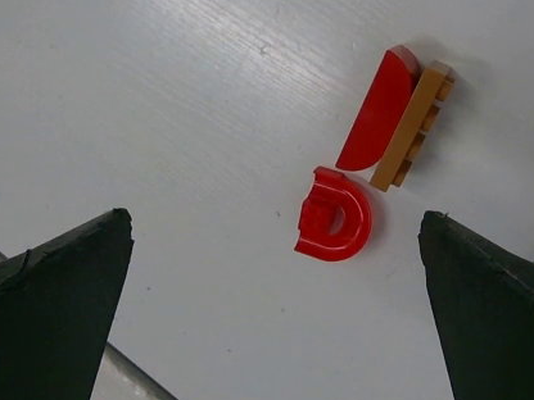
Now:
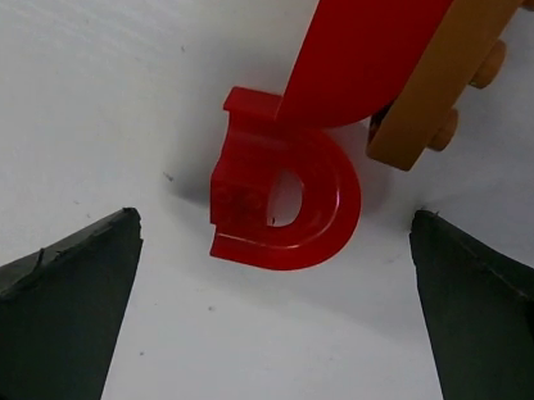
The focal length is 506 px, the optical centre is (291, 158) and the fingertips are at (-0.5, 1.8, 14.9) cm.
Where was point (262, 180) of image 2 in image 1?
[326, 206]
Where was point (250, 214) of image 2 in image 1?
[318, 227]
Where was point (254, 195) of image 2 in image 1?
[321, 216]
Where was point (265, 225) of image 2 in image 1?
[324, 233]
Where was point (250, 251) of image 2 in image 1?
[315, 250]
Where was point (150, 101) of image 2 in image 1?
[278, 170]
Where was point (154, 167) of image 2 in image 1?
[271, 208]
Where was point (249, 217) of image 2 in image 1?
[317, 229]
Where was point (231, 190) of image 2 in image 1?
[311, 210]
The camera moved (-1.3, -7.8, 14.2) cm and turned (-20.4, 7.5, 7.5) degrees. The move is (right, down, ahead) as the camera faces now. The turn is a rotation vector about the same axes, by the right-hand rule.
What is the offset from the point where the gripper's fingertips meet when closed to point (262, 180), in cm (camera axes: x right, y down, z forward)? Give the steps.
Same point in image 1: (326, 206)
Lens distortion: small
Corrected for the turn = (326, 206) rotated by (20.4, -7.5, -7.5) degrees = (253, 22)
Disparity in y = 22 - 180 = -158 px
Pixels from centre = 22 - 158 = -136 px
Depth = (focal length · move down - pixels from centre · move ahead) / disparity = (506 · (-7.8) - (-136) · 14.2) / (-158) = (-3946.8 - (-1931.2)) / (-158) = -2015.6 / (-158) = 12.8 cm
Right of the camera = (x - centre x) · depth / focal length = (262 - 291) · 12.8 / 506 = -0.7 cm
Down from the camera = (y - centre y) · depth / focal length = (180 - 158) · 12.8 / 506 = 0.6 cm
From the fingertips = (right, down, depth) - fingertips = (-0.7, 0.6, 12.8) - (-0.5, 1.8, 14.9) = (-0.2, -1.2, -2.1) cm
Would the fingertips close on that exact spot? no
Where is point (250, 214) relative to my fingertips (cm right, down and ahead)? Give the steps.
Same point in image 1: (318, 227)
Lens distortion: small
Corrected for the turn = (318, 227) rotated by (20.4, -7.5, -7.5) degrees = (248, 45)
Disparity in y = 45 - 214 = -169 px
Pixels from centre = 45 - 158 = -113 px
Depth = (focal length · move down - pixels from centre · move ahead) / disparity = (506 · (-7.8) - (-113) · 14.2) / (-169) = (-3946.8 - (-1604.6)) / (-169) = -2342.2 / (-169) = 13.9 cm
Right of the camera = (x - centre x) · depth / focal length = (250 - 291) · 13.9 / 506 = -1.1 cm
Down from the camera = (y - centre y) · depth / focal length = (214 - 158) · 13.9 / 506 = 1.5 cm
From the fingertips = (right, down, depth) - fingertips = (-1.1, 1.5, 13.9) - (-0.5, 1.8, 14.9) = (-0.6, -0.3, -1.0) cm
Would the fingertips close on that exact spot? yes
